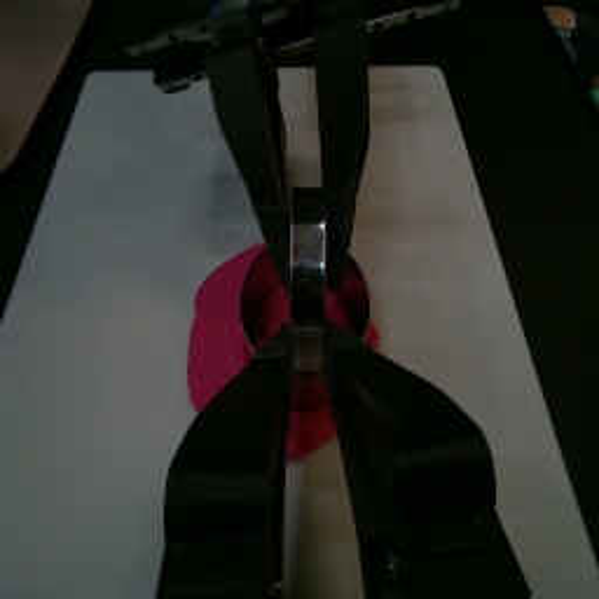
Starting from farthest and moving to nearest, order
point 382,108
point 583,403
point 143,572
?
point 382,108 → point 583,403 → point 143,572

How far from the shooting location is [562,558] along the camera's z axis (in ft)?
0.45

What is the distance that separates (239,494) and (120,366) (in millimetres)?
115

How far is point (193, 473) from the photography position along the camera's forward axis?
0.07m

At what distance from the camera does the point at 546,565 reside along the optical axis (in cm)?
13.5

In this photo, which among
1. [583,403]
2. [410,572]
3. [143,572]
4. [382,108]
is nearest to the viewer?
[410,572]

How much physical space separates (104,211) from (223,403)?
0.14 m

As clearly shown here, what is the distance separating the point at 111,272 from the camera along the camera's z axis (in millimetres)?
180

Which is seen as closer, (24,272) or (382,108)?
(24,272)

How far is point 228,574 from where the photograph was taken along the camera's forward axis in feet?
0.22

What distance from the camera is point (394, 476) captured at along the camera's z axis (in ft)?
0.24

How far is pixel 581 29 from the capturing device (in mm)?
255

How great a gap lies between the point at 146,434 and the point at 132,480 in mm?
14

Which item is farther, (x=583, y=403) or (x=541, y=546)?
(x=583, y=403)

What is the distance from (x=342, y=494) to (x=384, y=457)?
7.2 cm

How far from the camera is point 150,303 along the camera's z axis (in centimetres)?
17.4

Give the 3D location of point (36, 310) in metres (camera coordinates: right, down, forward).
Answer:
(-0.125, 0.003, 0.172)

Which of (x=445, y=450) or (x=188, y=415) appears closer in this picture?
(x=445, y=450)

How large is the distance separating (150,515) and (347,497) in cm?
7.6

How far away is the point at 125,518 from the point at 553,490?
0.17 metres

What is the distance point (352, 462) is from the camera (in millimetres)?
116

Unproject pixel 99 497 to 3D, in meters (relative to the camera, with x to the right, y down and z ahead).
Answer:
(-0.078, 0.058, 0.142)

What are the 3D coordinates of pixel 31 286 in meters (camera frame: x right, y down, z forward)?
(-0.131, -0.005, 0.176)
